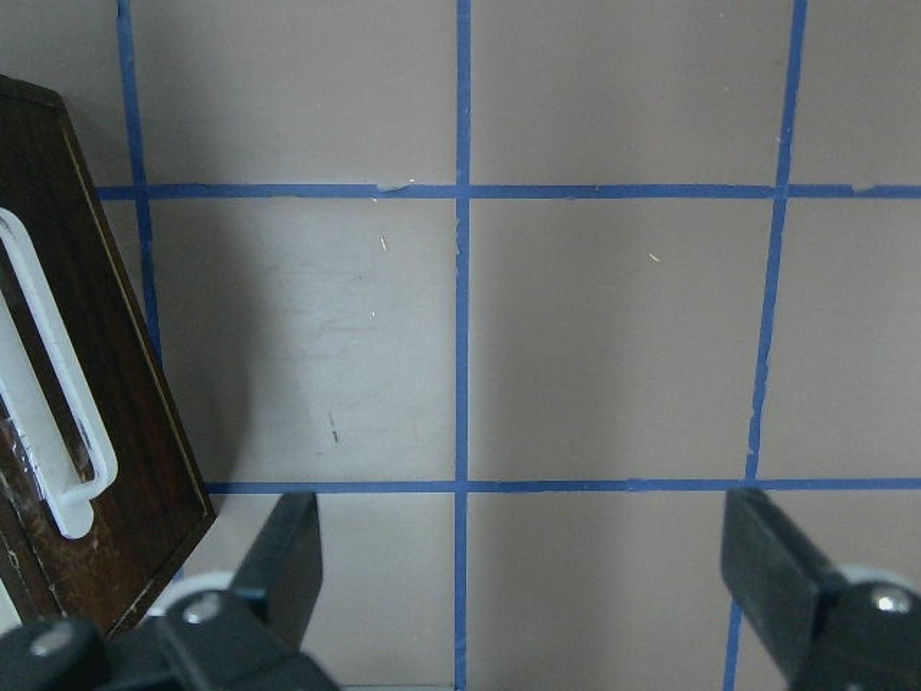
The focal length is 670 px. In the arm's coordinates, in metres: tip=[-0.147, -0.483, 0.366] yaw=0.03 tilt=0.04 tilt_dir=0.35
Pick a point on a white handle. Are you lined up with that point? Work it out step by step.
White handle: at (68, 495)
Going straight down, the gripper lands at: (482, 301)
Gap right in the picture: about -0.234 m
Gap up in the picture: about -0.083 m
Picture right, in the arm's axes = (cos(yaw), sin(yaw)) = (cos(0.03), sin(0.03)) = (1.000, 0.030)
Picture up, in the arm's axes = (-sin(yaw), cos(yaw)) = (-0.030, 1.000)
Move = gap right * picture right + gap up * picture up = -0.234 * (1.000, 0.030) + (-0.083) * (-0.030, 1.000) = (-0.232, -0.090) m
Target = tip + move = (-0.147, -0.483) + (-0.232, -0.090) = (-0.379, -0.573) m
Distance to move = sqrt((-0.232)^2 + (-0.090)^2) = 0.249 m
Lined up (within 0.02 m)? 0.249 >= 0.02, so no
